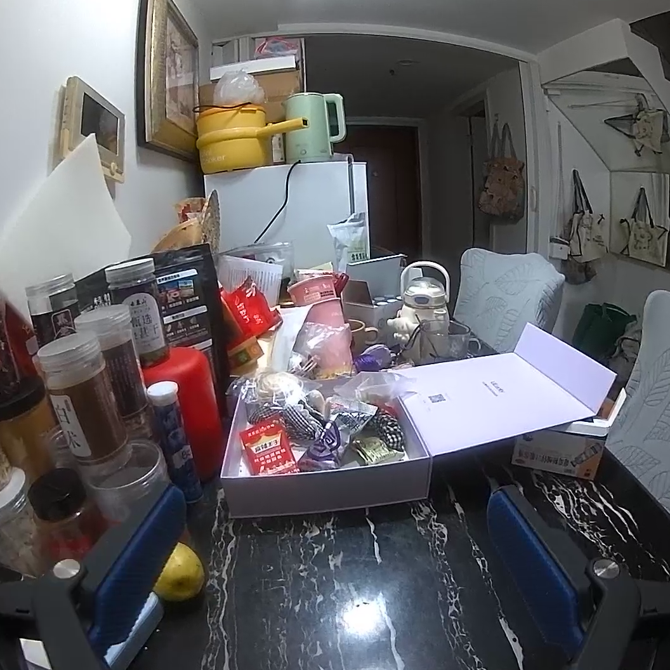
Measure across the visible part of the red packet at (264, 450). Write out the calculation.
Actual span ≈ 6.3 cm
Endpoints: (243, 457), (290, 442)
Span in pixels = √((290 - 243)² + (457 - 442)²) = 49 px
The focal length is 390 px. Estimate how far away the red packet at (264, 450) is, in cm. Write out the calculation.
Distance = focal length · actual span / span in pixels = 390 · 6.3 / 49 = 50.1 cm
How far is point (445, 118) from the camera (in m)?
2.99
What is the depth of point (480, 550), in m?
0.34
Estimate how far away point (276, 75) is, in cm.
106.4
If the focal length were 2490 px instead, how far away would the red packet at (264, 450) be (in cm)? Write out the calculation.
Distance = focal length · actual span / span in pixels = 2490 · 6.3 / 49 = 320.1 cm
